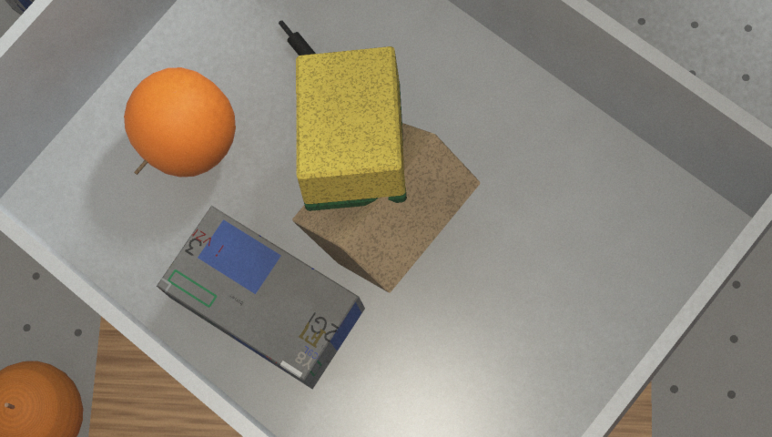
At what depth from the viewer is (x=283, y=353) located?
79.9 centimetres

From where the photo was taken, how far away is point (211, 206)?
82.7 centimetres

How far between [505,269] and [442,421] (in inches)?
3.97

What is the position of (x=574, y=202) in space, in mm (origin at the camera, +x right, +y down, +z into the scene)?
(116, -10, 845)

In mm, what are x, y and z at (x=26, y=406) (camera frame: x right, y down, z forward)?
(-206, 108, 787)

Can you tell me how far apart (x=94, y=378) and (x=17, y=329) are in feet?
0.197

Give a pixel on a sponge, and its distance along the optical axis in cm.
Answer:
(349, 128), 77.0 cm

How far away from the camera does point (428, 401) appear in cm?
82.1

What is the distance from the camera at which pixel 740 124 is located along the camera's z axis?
727 mm

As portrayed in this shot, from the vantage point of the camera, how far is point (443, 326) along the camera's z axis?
2.730 feet

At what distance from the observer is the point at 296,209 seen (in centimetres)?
86.0

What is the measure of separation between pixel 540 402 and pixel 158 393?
0.762 feet

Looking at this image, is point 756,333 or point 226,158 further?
point 226,158

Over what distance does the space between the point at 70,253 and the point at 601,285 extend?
332 mm

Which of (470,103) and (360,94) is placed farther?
(470,103)

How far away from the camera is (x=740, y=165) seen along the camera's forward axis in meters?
0.774

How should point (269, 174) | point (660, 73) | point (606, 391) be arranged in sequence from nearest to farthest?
1. point (660, 73)
2. point (606, 391)
3. point (269, 174)

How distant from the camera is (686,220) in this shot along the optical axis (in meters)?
0.836
